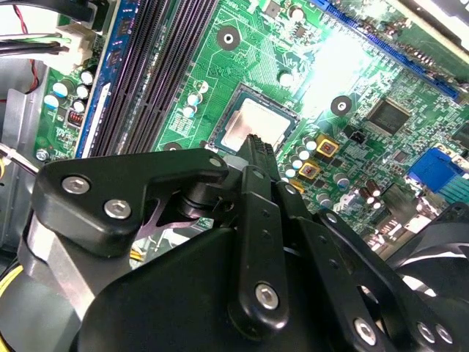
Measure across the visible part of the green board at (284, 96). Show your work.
Actual size ≈ 15.4 cm
Opposite edges: (194, 60), (422, 153)
Size in pixels = √((422 - 194)² + (153 - 60)²) = 246 px
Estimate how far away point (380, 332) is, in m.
0.07
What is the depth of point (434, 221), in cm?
14.8
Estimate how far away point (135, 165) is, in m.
0.09
